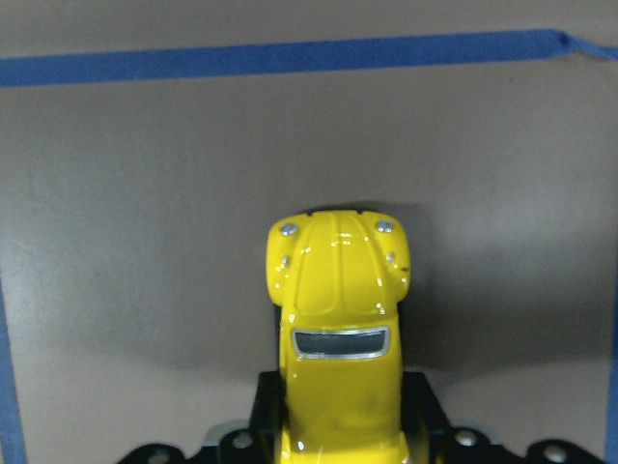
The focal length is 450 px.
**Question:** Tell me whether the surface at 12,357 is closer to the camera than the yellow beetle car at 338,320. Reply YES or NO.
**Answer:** NO

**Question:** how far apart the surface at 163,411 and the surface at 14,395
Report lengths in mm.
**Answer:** 61 mm

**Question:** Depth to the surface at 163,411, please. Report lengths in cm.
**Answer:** 18 cm

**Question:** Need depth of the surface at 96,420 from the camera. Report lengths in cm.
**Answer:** 18 cm

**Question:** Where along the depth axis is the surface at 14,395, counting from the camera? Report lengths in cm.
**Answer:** 18 cm

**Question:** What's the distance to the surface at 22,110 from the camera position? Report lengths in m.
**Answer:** 0.16 m

